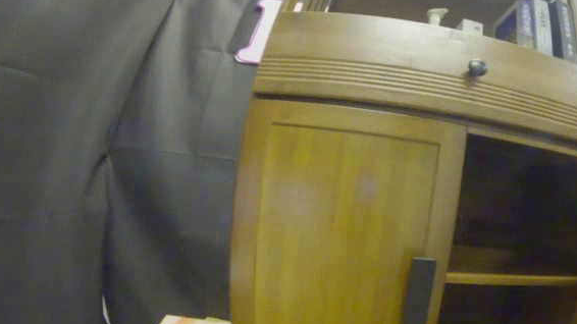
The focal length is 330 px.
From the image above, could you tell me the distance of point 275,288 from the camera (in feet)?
1.386

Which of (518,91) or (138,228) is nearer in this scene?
(518,91)

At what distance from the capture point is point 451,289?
0.711 metres

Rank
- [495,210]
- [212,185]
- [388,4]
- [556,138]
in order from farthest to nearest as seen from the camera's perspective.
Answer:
1. [212,185]
2. [388,4]
3. [495,210]
4. [556,138]

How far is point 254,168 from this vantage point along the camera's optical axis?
43.9cm

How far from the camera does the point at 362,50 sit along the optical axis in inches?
16.94

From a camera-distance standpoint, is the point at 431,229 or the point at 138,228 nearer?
the point at 431,229

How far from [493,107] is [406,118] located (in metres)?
0.130

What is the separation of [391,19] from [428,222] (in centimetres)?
34.2

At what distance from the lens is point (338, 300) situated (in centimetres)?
40.4

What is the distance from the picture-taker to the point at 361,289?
1.308ft

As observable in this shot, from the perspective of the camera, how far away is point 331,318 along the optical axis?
404mm

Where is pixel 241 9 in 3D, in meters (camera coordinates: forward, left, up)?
(1.137, 0.230, 0.664)

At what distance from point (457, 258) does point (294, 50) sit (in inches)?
19.02

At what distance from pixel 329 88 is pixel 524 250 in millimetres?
641

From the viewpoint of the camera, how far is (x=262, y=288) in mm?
426

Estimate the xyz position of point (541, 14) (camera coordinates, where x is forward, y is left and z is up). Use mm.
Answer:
(497, -508, 415)

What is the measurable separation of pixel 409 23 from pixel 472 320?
2.783 feet

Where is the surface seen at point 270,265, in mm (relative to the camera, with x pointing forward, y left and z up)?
(426, 30, -157)

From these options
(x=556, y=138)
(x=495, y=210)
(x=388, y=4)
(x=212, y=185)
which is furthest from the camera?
(x=212, y=185)

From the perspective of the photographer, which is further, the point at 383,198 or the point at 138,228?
the point at 138,228

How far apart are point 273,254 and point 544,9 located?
2.616ft

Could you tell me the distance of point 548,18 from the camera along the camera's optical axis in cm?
49.2
